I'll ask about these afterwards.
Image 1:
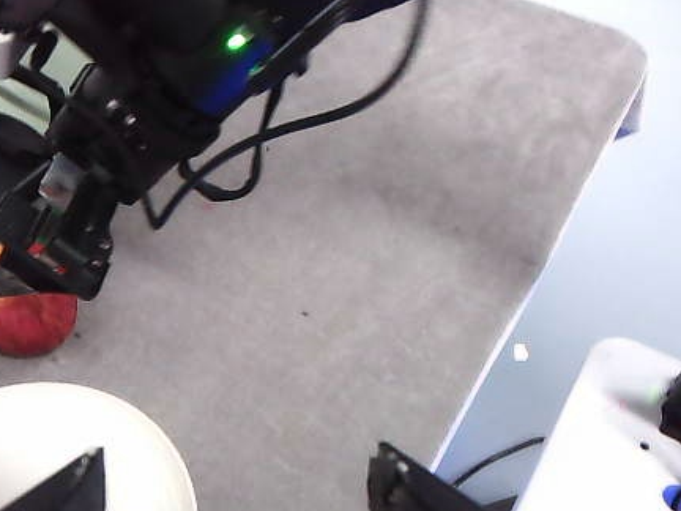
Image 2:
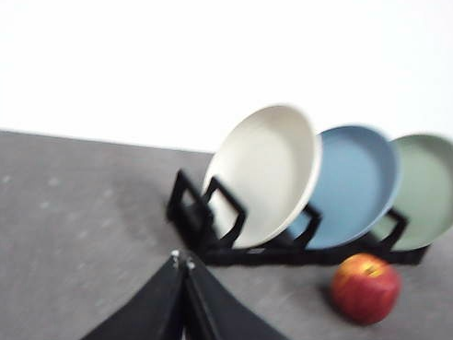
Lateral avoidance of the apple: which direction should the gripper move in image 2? left
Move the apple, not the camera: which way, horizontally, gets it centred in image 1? right
